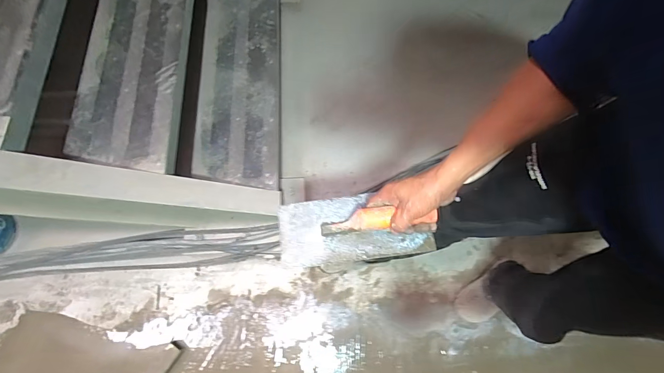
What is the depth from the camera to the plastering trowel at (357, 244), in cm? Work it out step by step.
Edge pixels: (280, 253), (432, 233)
Real size parallel to the image plane ≈ 24.1 cm
Size in pixels = √((432 - 280)² + (253 - 233)²) = 153 px
Focal length ≈ 330 px
Distance = focal length × real size / size in pixels = 330 × 24.1 / 153 = 52.0 cm
